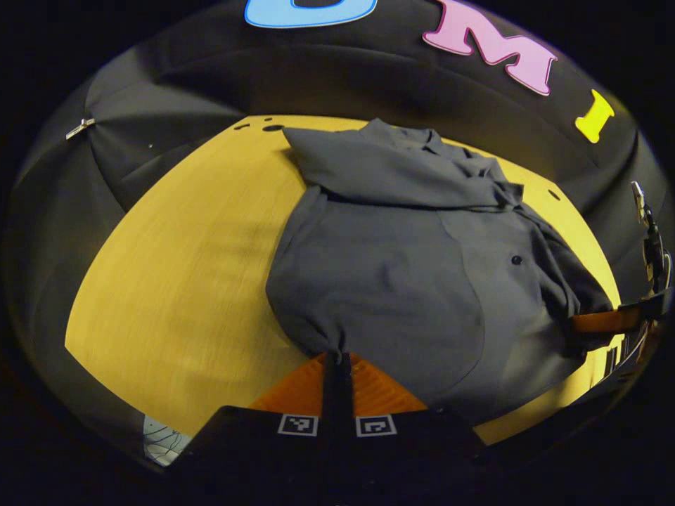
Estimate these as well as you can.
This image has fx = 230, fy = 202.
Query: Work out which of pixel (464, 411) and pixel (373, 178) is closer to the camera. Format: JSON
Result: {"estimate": "pixel (464, 411)"}
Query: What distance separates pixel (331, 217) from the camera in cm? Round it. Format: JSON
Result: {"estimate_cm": 26}
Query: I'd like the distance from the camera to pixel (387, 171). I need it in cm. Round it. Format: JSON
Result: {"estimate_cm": 27}
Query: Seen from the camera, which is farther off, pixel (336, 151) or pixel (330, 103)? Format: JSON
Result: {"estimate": "pixel (330, 103)"}
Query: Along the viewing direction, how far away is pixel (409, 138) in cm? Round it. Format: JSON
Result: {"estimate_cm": 46}
